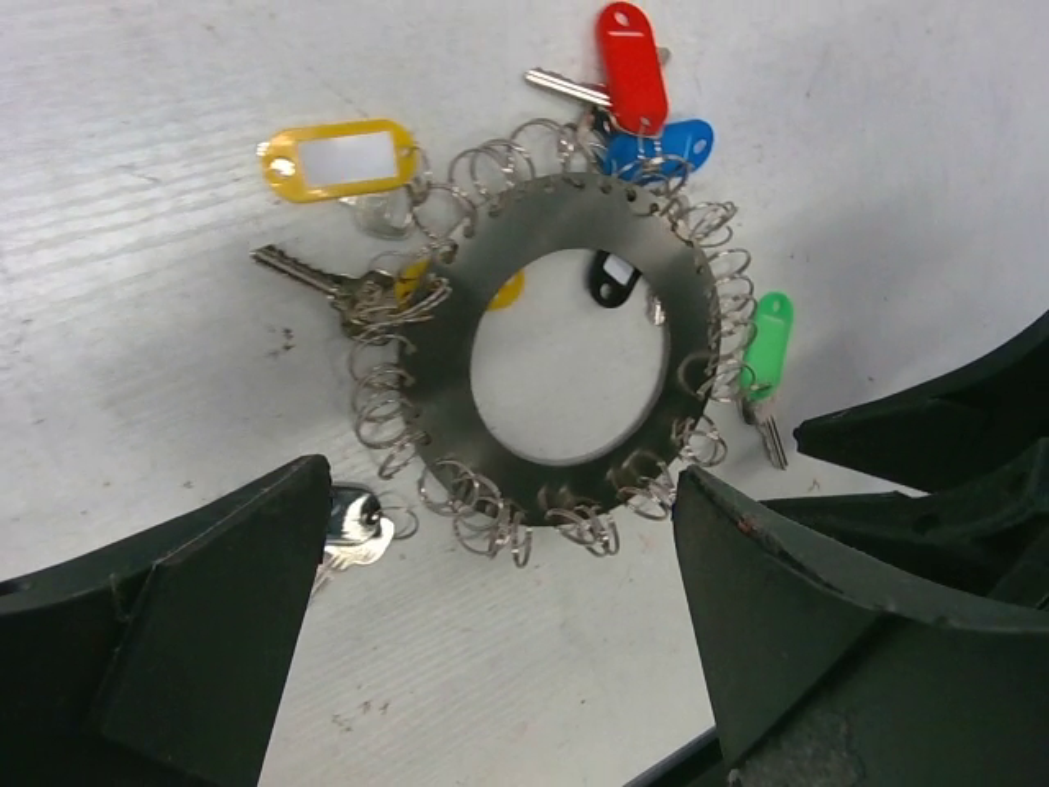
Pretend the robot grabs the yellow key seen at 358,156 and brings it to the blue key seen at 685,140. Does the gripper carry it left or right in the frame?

right

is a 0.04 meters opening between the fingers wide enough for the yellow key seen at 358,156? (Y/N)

Y.

